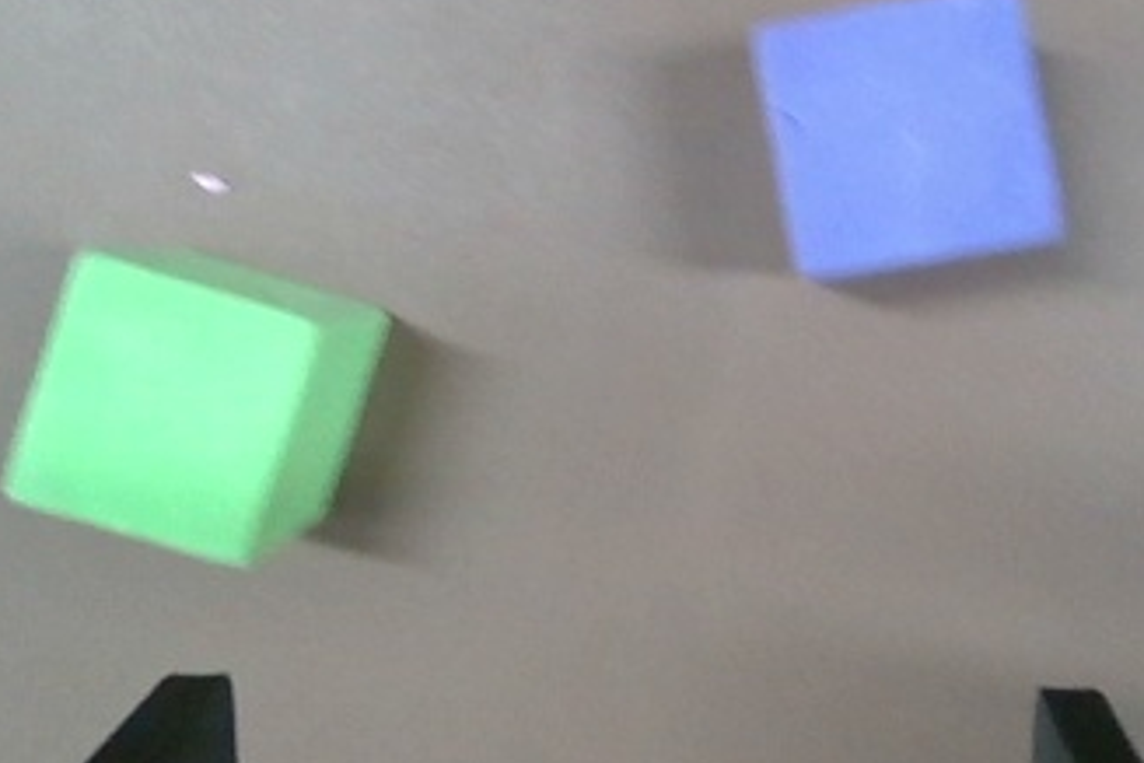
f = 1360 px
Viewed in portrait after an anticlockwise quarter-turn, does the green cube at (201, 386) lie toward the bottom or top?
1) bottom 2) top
1) bottom

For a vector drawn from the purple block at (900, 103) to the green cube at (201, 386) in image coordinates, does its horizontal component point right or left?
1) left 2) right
1) left

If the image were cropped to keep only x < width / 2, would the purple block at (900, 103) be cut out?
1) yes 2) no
1) yes

